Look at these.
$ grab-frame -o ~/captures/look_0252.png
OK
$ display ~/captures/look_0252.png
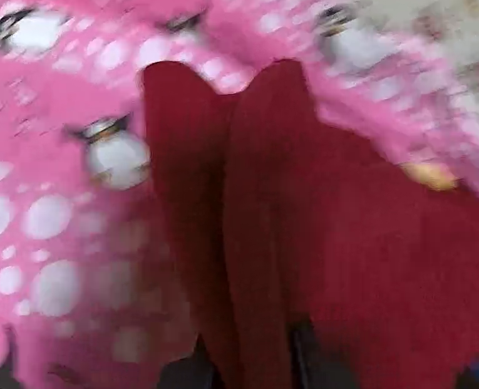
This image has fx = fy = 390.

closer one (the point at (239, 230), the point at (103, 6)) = The point at (239, 230).
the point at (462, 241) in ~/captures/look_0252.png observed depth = 19.7 cm.
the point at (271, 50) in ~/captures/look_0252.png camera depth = 25.1 cm.
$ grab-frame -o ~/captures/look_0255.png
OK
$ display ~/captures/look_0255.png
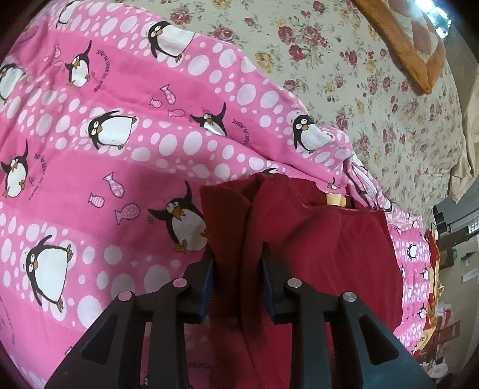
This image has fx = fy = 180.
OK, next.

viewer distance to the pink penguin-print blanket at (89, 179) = 11.1 cm.
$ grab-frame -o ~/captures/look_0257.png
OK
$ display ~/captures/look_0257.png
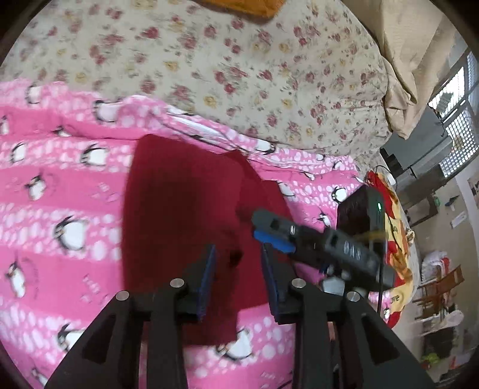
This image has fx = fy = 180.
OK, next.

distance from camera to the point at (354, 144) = 50.2 cm.
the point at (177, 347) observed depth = 4.3 cm.
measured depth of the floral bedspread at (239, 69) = 30.1 cm.
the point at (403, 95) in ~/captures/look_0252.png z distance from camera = 26.1 cm.
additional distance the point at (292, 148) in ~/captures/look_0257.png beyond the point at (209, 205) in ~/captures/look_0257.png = 16.2 cm.
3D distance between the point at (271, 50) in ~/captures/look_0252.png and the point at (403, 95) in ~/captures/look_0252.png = 10.2 cm.
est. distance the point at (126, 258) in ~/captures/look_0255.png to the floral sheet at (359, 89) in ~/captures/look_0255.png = 35.8 cm.
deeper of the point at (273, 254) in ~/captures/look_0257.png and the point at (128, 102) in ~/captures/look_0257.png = The point at (128, 102) in ~/captures/look_0257.png.
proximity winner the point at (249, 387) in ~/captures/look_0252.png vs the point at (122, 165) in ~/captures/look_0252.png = The point at (249, 387) in ~/captures/look_0252.png.
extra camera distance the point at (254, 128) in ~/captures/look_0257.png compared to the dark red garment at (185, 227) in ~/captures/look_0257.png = 13.1 cm.
